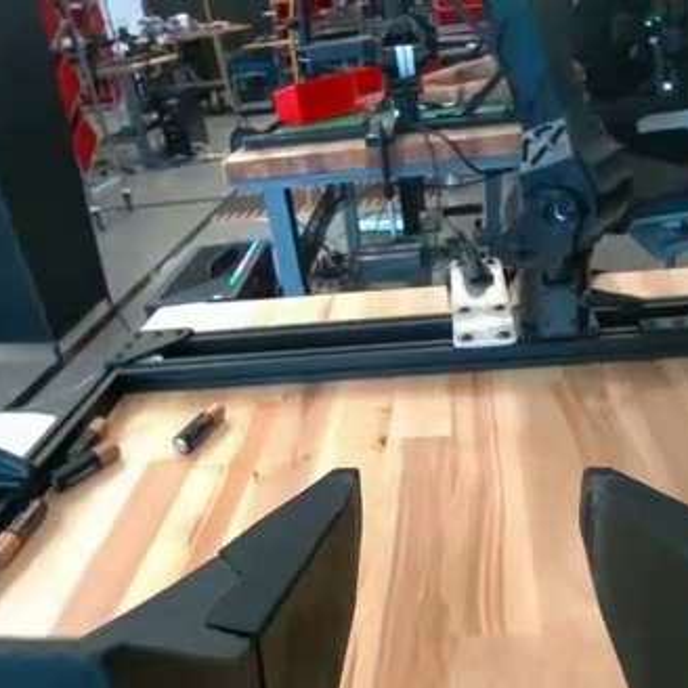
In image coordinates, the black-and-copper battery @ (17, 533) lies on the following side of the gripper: left.
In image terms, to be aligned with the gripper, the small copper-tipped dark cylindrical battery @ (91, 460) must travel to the right.
